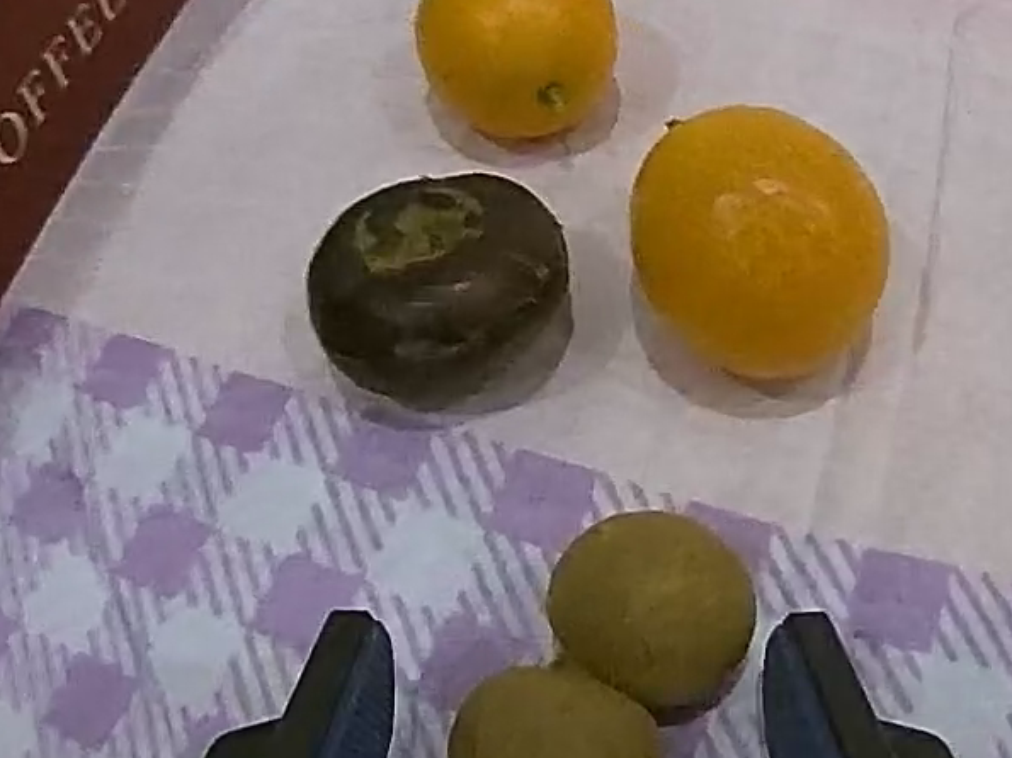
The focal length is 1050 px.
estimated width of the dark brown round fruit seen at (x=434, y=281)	1.5 inches
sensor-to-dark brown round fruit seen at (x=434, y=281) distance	5.6 inches
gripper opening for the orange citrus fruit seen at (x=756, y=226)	1.5 inches
